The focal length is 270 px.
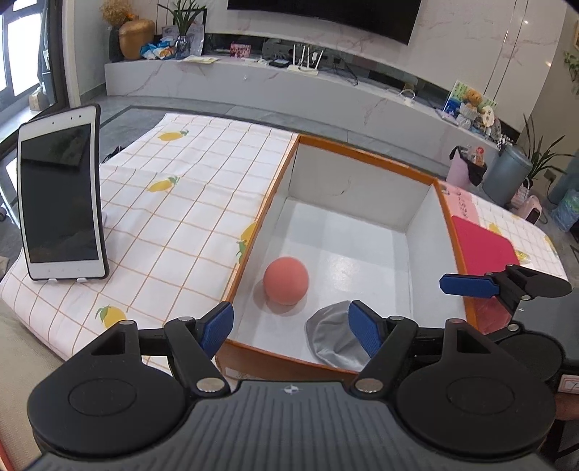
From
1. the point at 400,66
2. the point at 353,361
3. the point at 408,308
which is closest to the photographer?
the point at 353,361

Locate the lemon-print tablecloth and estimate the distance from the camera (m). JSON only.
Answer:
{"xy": [174, 203], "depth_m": 0.374}

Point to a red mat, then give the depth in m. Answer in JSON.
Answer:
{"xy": [485, 246], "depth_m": 0.261}

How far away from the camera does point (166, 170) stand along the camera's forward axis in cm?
42.7

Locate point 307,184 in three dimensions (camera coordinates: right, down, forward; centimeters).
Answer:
(2.5, -8.3, 39.5)

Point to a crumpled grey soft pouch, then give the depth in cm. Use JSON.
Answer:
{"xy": [333, 337], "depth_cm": 26.7}

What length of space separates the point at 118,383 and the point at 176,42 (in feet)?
6.892

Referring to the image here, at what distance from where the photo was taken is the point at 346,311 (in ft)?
0.886

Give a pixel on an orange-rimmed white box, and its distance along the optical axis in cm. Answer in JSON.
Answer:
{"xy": [365, 156], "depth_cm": 34.4}

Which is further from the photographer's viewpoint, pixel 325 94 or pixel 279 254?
pixel 325 94

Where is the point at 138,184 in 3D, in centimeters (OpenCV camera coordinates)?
(-25.1, -9.2, 38.8)

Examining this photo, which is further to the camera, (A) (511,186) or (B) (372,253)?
(A) (511,186)

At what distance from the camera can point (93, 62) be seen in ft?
4.585

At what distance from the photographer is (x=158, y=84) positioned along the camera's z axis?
154.7 cm

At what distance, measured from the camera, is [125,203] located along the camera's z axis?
1.176 ft

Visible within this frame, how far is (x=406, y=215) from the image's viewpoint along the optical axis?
1.294 ft

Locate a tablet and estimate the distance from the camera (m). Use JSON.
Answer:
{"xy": [62, 192], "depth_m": 0.224}

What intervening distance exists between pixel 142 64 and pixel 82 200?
1.919 m

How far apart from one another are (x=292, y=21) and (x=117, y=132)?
4.256 ft

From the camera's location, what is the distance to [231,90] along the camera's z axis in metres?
1.542

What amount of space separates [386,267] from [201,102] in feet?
5.678

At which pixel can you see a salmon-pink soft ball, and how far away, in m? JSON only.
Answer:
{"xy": [286, 280], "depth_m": 0.272}

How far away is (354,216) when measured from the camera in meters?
0.417
